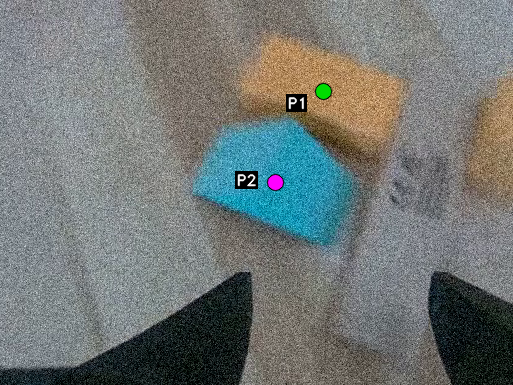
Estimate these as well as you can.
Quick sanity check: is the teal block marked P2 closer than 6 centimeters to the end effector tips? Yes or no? yes
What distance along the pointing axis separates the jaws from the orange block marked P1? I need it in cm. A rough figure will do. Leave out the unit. 7
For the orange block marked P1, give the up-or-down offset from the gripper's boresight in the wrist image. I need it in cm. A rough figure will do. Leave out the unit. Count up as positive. 5
